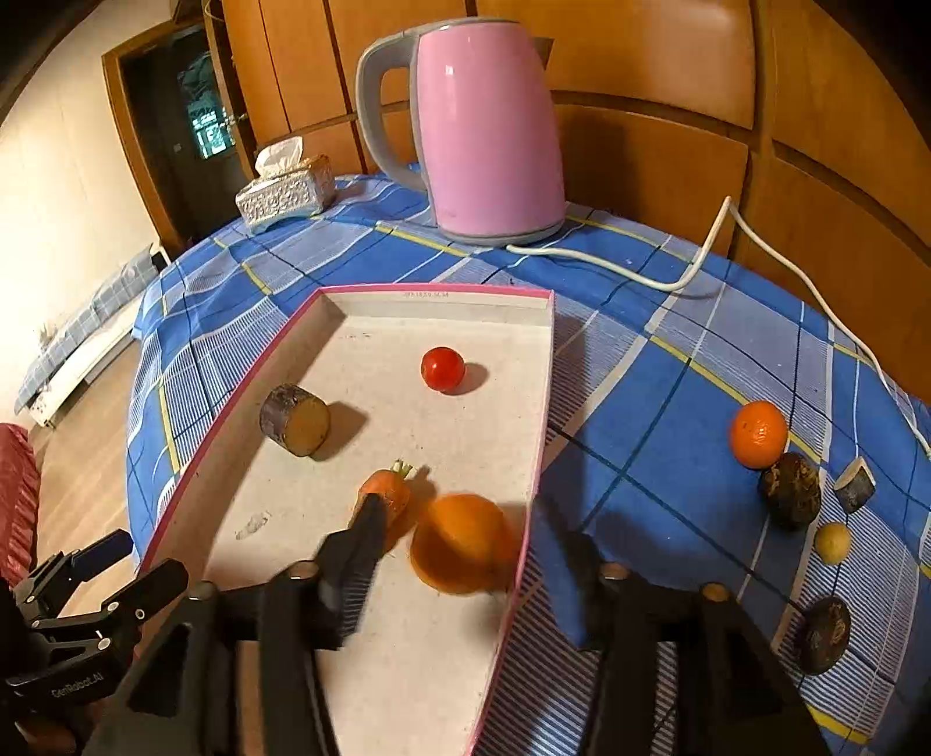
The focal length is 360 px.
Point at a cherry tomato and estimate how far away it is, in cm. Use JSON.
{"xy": [443, 368], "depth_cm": 20.0}
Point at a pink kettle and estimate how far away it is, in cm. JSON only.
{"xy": [483, 134], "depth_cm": 24.4}
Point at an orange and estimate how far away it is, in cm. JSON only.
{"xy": [466, 541], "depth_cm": 12.0}
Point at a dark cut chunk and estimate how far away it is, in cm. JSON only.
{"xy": [295, 420], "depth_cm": 17.6}
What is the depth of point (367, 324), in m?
0.27
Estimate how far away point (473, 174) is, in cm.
27.6
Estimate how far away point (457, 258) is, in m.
0.32
